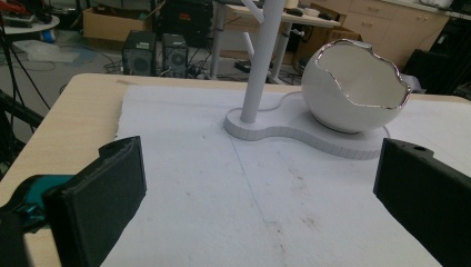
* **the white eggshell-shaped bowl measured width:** 0.13 m.
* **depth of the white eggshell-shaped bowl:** 0.38 m.
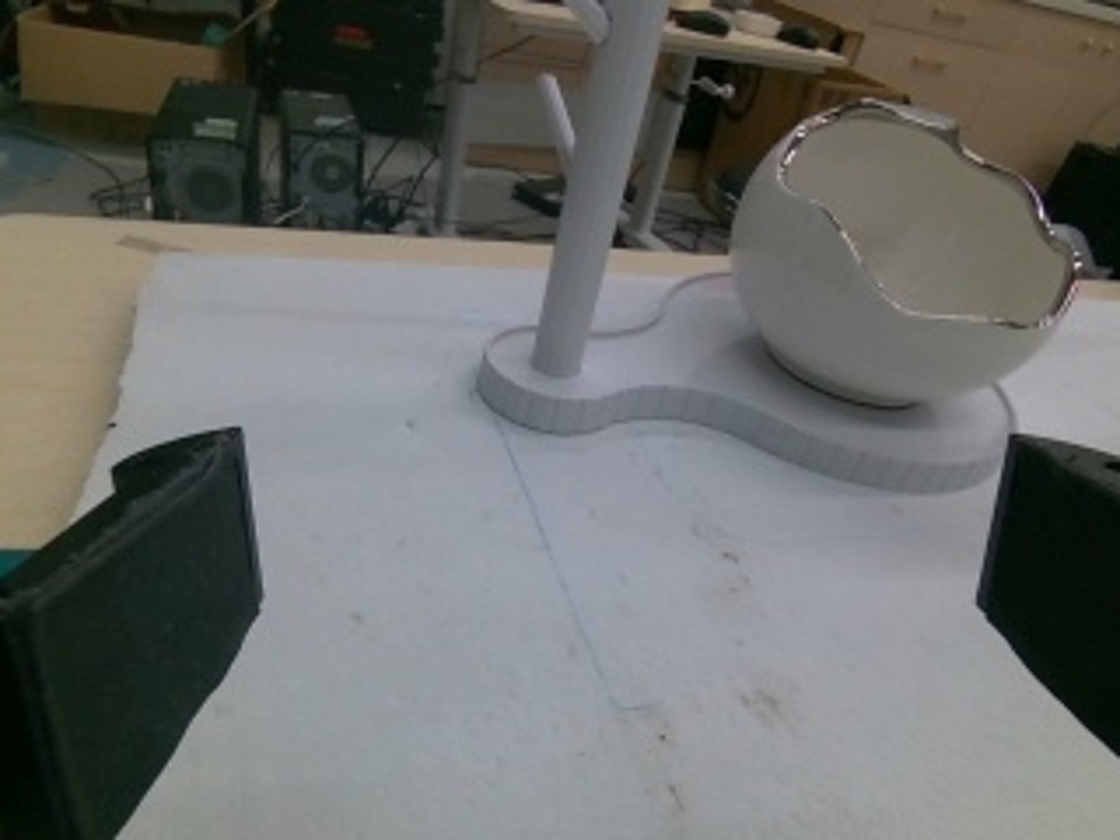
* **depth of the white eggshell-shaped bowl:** 0.37 m.
